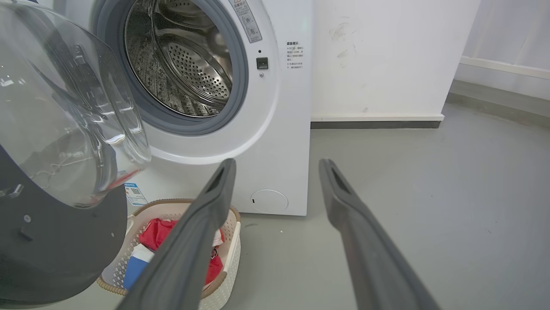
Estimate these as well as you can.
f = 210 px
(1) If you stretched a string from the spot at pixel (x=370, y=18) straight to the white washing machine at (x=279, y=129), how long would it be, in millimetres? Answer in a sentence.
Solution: As the crow flies, the spot at pixel (x=370, y=18) to the white washing machine at (x=279, y=129) is 710 millimetres.
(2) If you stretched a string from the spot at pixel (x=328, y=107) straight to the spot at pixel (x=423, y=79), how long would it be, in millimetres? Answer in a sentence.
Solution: As the crow flies, the spot at pixel (x=328, y=107) to the spot at pixel (x=423, y=79) is 435 millimetres.
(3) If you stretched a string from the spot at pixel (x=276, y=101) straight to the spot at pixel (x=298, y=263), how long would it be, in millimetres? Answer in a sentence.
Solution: As the crow flies, the spot at pixel (x=276, y=101) to the spot at pixel (x=298, y=263) is 436 millimetres.
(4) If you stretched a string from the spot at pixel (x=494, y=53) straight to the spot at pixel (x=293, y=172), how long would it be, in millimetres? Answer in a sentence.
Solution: As the crow flies, the spot at pixel (x=494, y=53) to the spot at pixel (x=293, y=172) is 1587 millimetres.
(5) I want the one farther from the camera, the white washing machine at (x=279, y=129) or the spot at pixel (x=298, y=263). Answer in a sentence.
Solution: Out of the white washing machine at (x=279, y=129) and the spot at pixel (x=298, y=263), the one further from the camera is the spot at pixel (x=298, y=263).
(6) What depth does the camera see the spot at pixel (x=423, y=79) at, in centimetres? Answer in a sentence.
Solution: The depth of the spot at pixel (x=423, y=79) is 94.8 centimetres.
